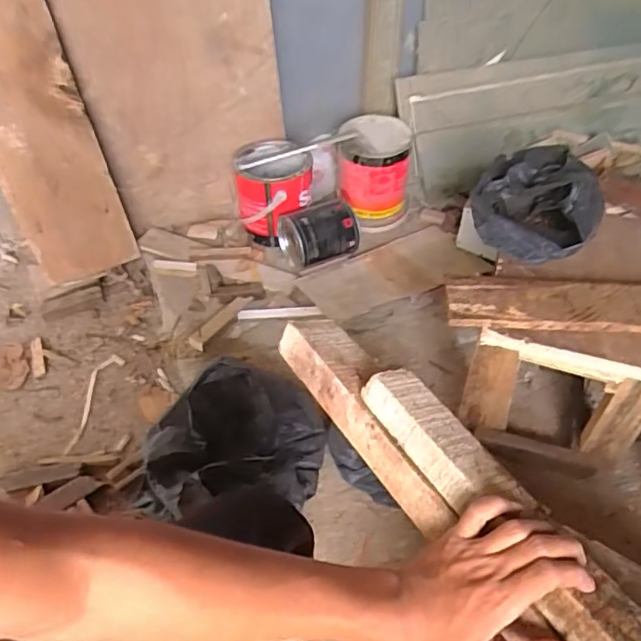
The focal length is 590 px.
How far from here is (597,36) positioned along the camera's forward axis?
1.366 m

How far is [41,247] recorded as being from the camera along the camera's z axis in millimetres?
1119

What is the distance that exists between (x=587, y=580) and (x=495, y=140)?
1108mm

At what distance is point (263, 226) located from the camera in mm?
1163

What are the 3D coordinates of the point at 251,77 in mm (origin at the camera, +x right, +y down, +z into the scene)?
(-134, -470, 1132)

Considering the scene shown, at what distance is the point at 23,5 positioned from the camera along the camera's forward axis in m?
0.903

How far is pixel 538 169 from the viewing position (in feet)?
2.828

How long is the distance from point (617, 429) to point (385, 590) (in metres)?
0.469

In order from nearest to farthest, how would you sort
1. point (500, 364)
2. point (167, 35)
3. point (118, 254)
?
point (500, 364) → point (167, 35) → point (118, 254)

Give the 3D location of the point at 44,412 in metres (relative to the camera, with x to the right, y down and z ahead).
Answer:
(-0.447, 0.149, 0.949)

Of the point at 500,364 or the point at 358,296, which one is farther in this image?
the point at 358,296

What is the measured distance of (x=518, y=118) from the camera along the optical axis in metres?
1.329

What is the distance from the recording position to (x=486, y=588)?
1.391 ft

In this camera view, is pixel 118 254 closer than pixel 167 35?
No

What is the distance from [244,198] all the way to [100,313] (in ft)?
1.155

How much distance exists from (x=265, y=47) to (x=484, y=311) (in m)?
0.703

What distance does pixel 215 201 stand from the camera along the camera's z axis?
1228 millimetres

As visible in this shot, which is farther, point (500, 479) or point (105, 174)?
point (105, 174)

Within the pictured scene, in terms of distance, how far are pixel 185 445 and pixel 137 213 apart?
0.573m

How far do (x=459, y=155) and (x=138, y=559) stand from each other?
1167 millimetres

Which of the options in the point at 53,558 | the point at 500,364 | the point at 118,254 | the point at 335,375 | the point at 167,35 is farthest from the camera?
the point at 118,254

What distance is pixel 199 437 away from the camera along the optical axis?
2.761ft

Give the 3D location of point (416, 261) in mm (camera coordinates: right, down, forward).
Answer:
(189, -116, 1156)
